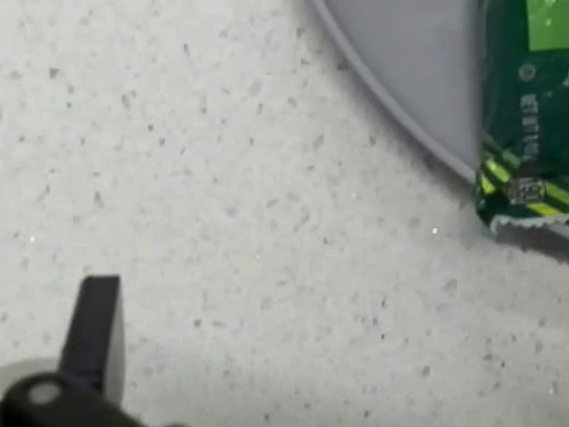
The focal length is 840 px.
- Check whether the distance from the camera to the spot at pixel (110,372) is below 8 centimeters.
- No.
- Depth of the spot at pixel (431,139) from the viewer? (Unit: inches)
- The camera is 8.4 inches from the spot at pixel (431,139).
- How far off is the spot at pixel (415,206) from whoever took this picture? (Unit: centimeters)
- 23.3 centimeters, roughly.
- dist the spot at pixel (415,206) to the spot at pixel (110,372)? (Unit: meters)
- My estimate is 0.124 meters.
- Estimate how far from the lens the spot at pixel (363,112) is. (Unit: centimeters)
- Somewhere near 23.0 centimeters.
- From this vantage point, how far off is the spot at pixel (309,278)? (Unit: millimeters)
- 233 millimeters, roughly.
